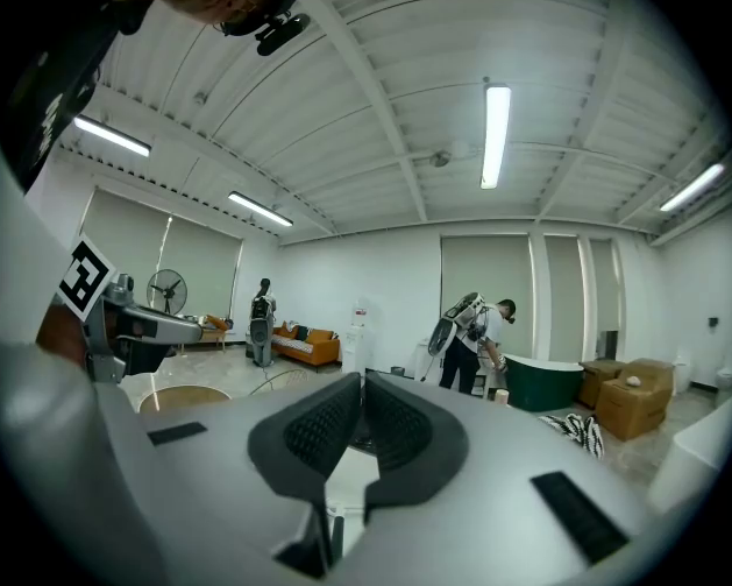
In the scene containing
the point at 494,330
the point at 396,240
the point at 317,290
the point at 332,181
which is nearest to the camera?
the point at 494,330

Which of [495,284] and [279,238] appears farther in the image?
[279,238]

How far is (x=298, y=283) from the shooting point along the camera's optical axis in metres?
3.97

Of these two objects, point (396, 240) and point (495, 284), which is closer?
point (495, 284)

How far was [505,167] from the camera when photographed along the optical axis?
145.4 centimetres

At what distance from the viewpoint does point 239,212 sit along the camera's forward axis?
298.4cm

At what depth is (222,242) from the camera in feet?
10.59

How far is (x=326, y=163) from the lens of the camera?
1.84 meters

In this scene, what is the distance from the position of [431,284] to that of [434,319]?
565 millimetres

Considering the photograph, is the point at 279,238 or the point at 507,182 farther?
the point at 279,238

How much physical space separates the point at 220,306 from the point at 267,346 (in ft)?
6.03

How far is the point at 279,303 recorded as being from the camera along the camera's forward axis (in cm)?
416.1

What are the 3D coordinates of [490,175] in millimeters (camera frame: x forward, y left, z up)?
(1342, -1249, 1173)

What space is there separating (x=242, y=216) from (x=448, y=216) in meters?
4.03

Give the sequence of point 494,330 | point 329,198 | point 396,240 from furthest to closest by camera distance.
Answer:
point 396,240
point 329,198
point 494,330

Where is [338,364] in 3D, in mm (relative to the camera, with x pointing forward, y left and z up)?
(3197, 530, -1352)

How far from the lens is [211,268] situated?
120.57 inches

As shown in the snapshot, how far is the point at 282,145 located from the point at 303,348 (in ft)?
9.62

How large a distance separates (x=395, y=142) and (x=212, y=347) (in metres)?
4.49

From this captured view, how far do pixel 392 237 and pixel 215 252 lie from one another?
3795 millimetres

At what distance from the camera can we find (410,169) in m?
1.65

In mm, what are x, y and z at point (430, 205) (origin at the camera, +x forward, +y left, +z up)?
(2550, -1025, 1396)

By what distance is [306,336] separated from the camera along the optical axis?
137.58 inches
